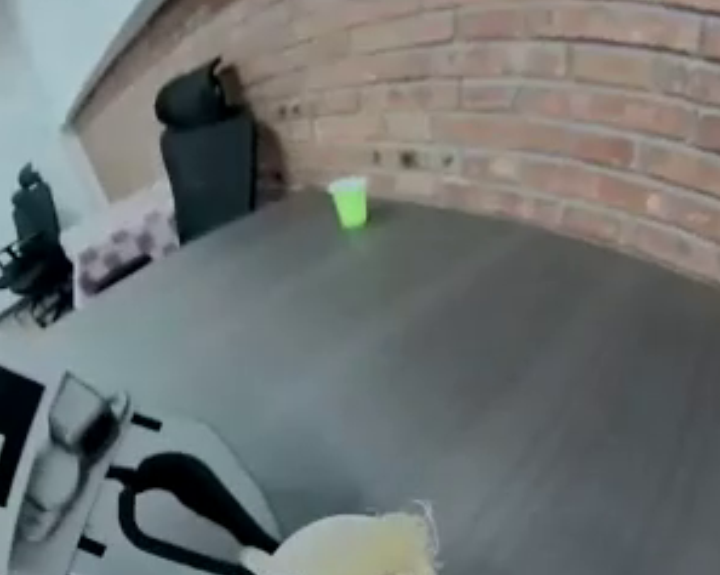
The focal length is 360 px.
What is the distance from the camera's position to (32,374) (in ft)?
0.378

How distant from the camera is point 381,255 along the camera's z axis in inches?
25.63

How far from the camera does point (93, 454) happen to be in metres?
0.133

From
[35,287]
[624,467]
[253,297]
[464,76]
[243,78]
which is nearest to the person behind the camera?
[624,467]

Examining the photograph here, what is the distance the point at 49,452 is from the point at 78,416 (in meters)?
0.023

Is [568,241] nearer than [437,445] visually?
No

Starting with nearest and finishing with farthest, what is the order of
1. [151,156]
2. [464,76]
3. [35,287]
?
[464,76]
[151,156]
[35,287]

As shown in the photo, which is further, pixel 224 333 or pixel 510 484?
pixel 224 333

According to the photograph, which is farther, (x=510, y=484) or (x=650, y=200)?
(x=650, y=200)

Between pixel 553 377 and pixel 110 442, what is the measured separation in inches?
15.37

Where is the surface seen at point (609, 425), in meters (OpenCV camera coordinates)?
(0.239, 0.115, 0.294)

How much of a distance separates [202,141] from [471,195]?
89.9cm

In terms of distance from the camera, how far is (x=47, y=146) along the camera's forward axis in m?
3.205

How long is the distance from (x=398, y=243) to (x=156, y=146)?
1818 mm

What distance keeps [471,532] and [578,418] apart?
159 millimetres

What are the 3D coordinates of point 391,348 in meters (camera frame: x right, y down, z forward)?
(0.038, 0.070, 0.432)

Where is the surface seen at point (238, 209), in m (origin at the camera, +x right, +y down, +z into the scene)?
(-0.369, -0.251, 1.146)

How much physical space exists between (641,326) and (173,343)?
2.132ft

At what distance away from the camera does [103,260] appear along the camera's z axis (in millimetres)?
1274

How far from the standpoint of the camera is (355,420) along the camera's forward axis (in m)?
0.340

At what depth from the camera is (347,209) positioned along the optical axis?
78.7 cm

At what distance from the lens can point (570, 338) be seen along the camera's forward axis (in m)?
0.406

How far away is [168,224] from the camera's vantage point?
1427 mm
